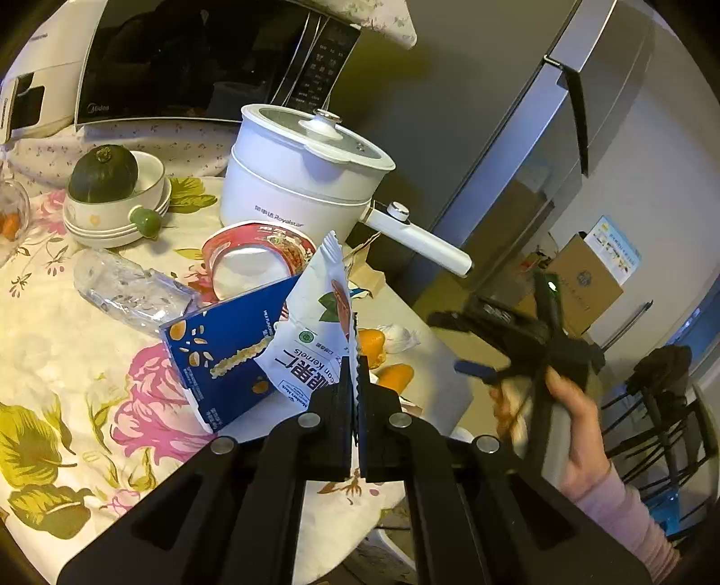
Calculate the distance from the spot at pixel column 423, row 215 to the spot at pixel column 195, row 369. Give it in inches. No need to be exact.
Answer: 19 inches
Depth of the spot at pixel column 423, row 215 from the viewer? Give it in inches. No need to be exact.
Answer: 21 inches
which is nearer, the spot at pixel column 195, row 369 or the spot at pixel column 282, row 445
Answer: the spot at pixel column 282, row 445
Of the spot at pixel column 258, row 146 and the spot at pixel column 399, row 491, which sits deeper in the scene?
Answer: the spot at pixel column 258, row 146
Let me know the depth of the spot at pixel column 425, row 242. Give it in inches. No need to be exact.
Answer: 17 inches
